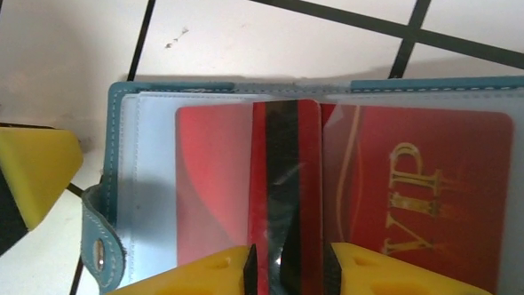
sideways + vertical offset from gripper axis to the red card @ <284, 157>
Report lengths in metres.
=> left 0.002 and up 0.023
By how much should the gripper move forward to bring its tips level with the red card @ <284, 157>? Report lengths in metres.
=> 0.015
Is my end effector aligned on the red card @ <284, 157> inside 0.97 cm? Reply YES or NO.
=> NO
